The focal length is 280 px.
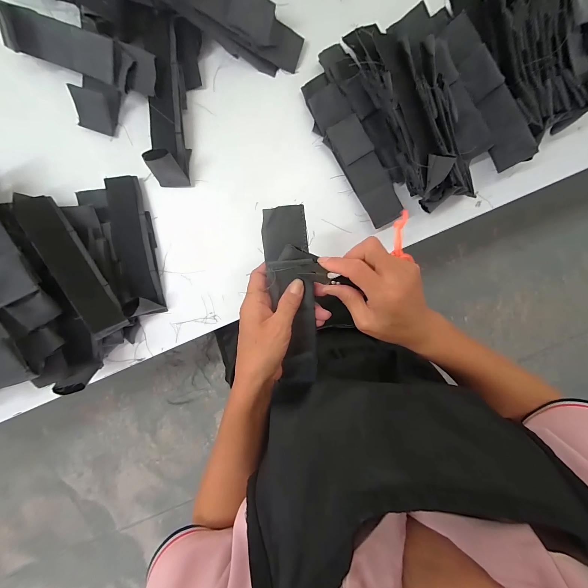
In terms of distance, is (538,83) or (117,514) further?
(117,514)

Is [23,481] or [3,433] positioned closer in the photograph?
[3,433]

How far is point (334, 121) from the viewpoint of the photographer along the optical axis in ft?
1.235

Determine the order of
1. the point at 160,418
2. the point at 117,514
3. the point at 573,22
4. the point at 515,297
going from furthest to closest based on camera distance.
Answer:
the point at 117,514 → the point at 160,418 → the point at 515,297 → the point at 573,22

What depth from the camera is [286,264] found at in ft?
0.893

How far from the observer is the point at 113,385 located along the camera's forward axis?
1.364 meters

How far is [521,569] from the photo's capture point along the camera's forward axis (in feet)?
0.447

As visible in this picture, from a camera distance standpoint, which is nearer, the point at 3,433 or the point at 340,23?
the point at 340,23

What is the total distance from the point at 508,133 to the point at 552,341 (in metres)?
1.331

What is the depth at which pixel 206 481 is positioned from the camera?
0.960 feet

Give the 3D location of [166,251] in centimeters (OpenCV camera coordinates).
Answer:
(-19.1, -6.3, 41.9)

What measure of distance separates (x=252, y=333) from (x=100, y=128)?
1.204 ft

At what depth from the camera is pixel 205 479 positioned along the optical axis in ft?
0.965

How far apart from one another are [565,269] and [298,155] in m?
1.432

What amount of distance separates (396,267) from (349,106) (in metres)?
0.265

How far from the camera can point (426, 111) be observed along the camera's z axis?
1.149 ft

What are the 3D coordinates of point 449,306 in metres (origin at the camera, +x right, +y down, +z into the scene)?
(0.691, 0.057, 1.237)

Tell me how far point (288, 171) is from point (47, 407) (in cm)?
157.5

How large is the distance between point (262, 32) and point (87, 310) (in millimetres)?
420

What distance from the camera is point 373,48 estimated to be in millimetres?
330

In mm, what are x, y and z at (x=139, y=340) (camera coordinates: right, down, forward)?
(-240, 72, 434)

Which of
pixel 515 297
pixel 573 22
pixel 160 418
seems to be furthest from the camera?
pixel 160 418

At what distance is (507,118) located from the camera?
36.3cm
